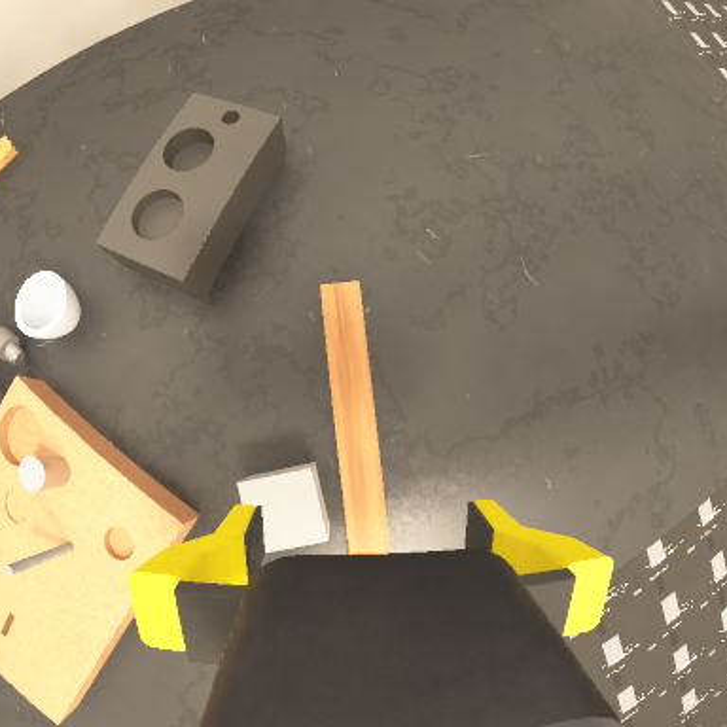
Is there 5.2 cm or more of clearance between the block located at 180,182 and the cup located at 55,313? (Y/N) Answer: N
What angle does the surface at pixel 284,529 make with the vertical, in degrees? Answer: 90 deg
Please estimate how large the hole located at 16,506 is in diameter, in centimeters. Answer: 2.4 cm
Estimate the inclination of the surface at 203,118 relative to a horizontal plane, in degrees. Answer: 2 deg
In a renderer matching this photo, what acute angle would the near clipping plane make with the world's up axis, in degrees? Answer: 81 deg
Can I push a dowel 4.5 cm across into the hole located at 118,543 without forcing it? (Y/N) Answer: N
